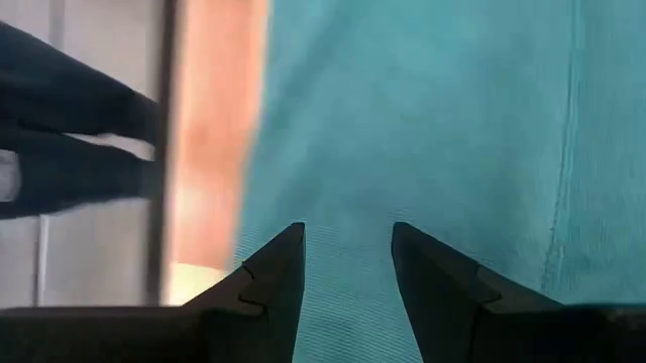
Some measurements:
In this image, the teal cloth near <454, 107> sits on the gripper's right.
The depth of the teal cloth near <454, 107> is 12.7 centimetres.
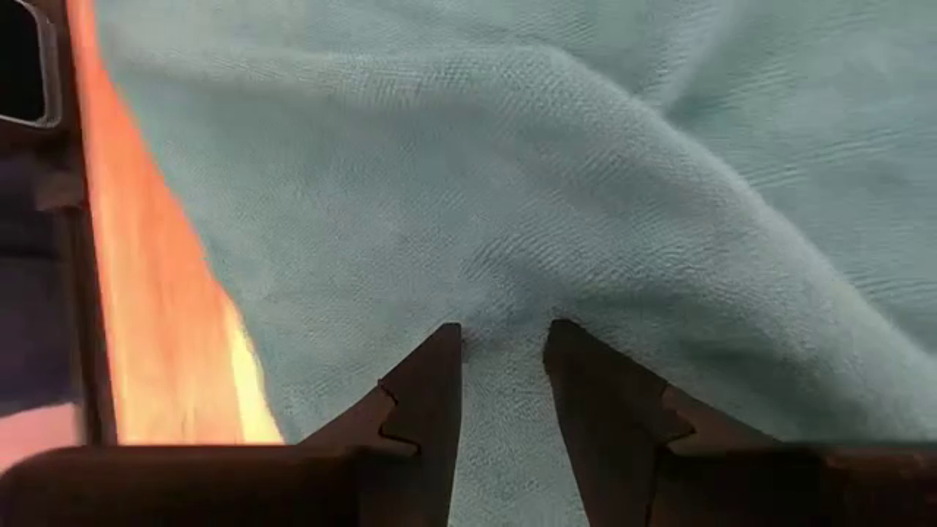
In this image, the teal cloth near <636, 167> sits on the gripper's right.
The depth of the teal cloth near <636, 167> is 9.4 centimetres.
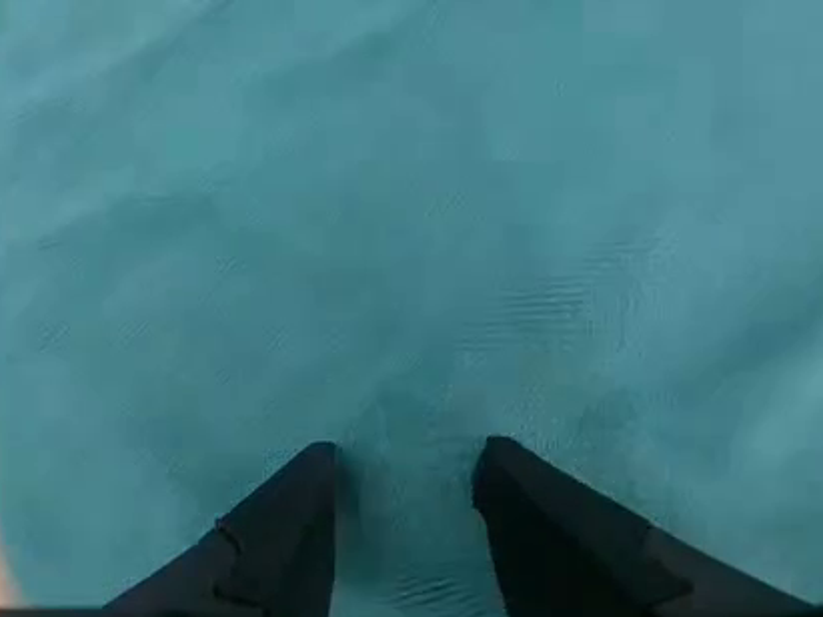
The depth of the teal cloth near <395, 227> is 11.3 centimetres.
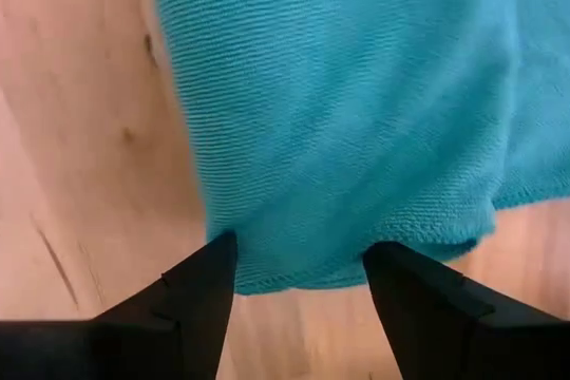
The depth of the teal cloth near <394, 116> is 9.9 centimetres.
